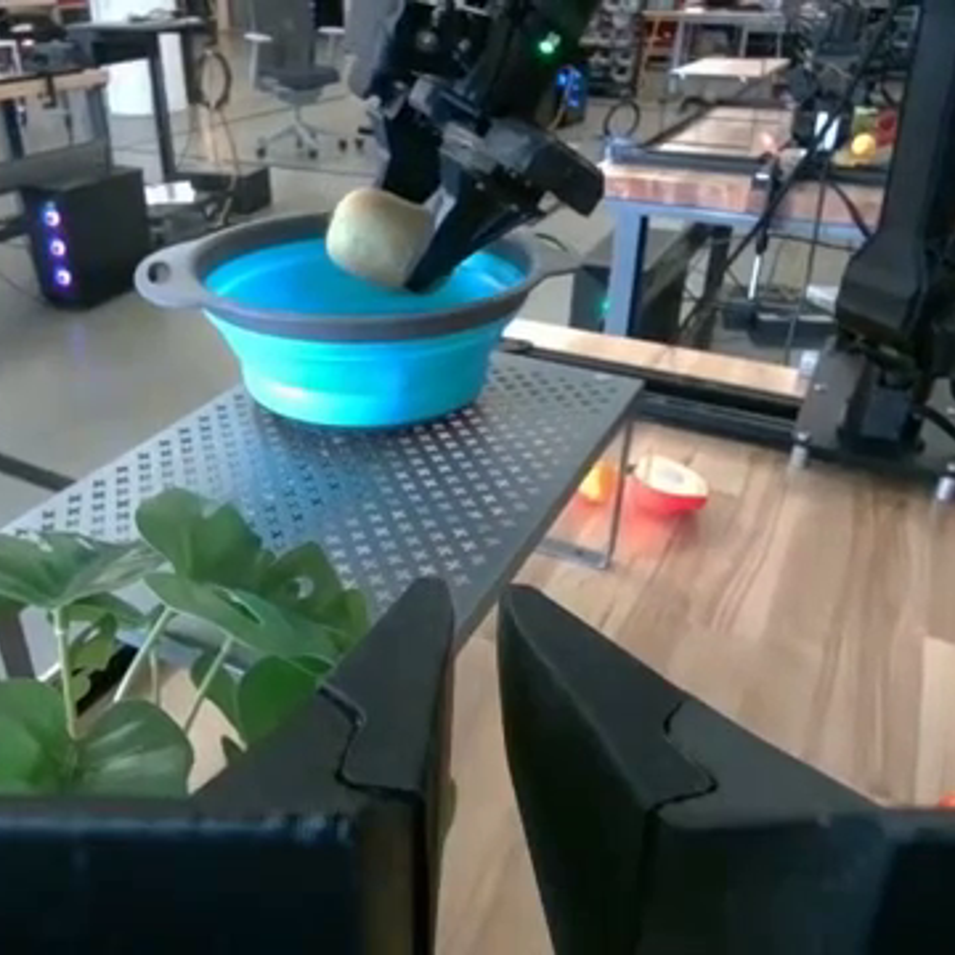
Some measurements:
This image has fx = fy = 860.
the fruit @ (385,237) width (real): 5.6 centimeters
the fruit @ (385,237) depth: 44.8 centimeters
